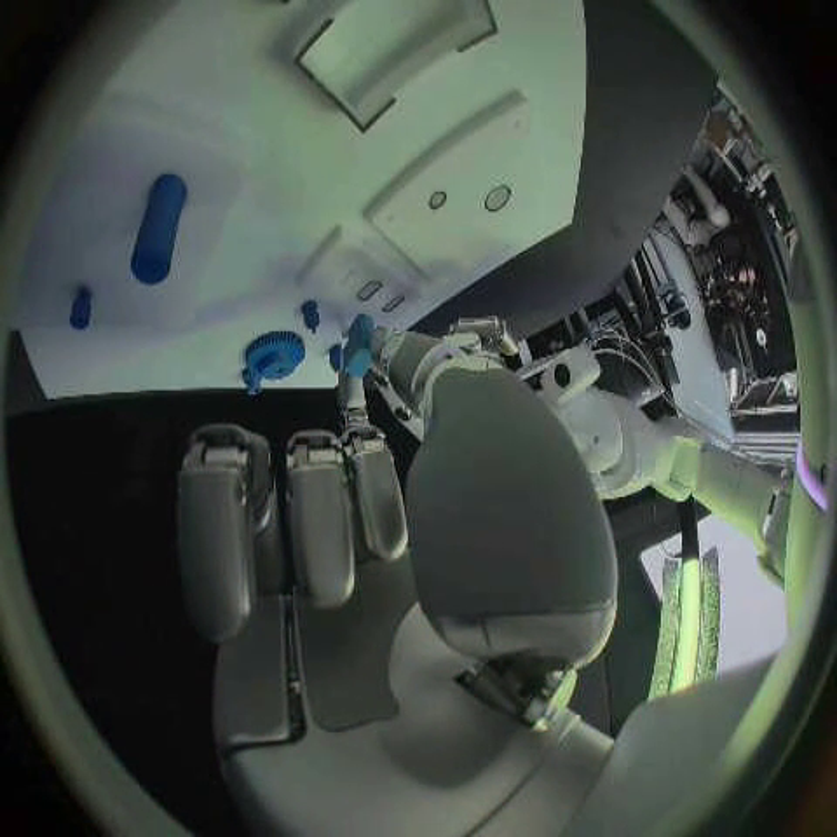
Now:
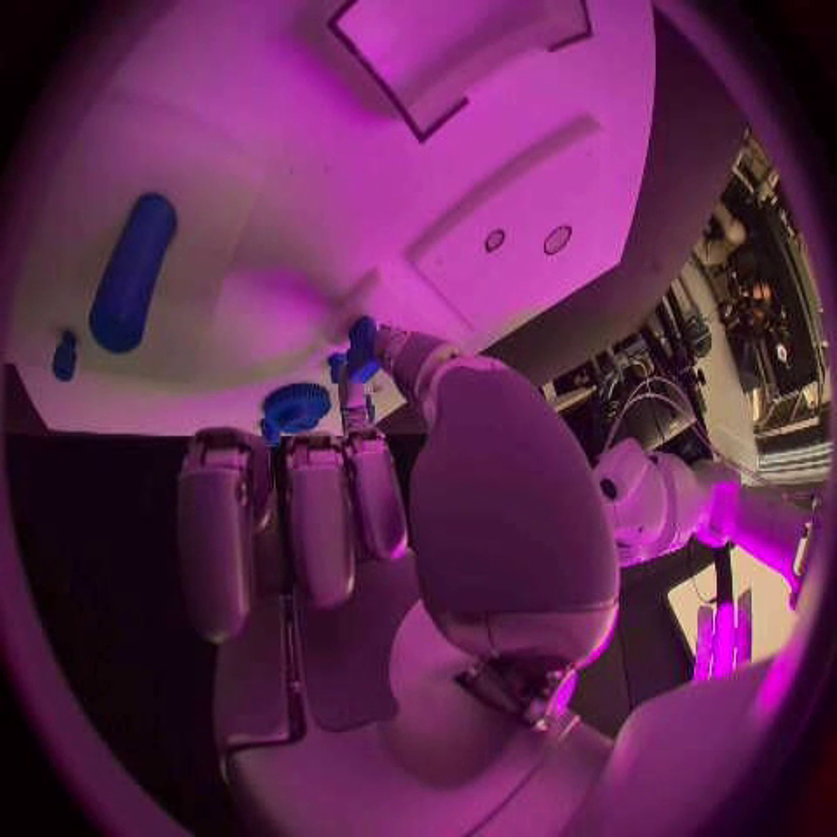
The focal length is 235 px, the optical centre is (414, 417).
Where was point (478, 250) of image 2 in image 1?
[424, 208]
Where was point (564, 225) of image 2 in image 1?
[502, 186]
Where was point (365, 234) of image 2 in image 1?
[329, 200]
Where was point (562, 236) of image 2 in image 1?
[501, 195]
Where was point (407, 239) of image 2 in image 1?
[362, 203]
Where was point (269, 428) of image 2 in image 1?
[251, 376]
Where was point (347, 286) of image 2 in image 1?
[317, 242]
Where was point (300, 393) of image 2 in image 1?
[278, 340]
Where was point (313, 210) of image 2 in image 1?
[288, 184]
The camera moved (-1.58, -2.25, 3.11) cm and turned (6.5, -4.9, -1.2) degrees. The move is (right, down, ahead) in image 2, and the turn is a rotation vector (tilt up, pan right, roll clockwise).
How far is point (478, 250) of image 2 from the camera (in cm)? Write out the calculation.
In image 1: (424, 208)
Lens distortion: too large to triangulate
Depth by eye ≈ 12.0 cm
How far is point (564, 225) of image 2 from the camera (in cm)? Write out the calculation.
In image 1: (502, 186)
Lens distortion: too large to triangulate
Depth by eye ≈ 11.3 cm
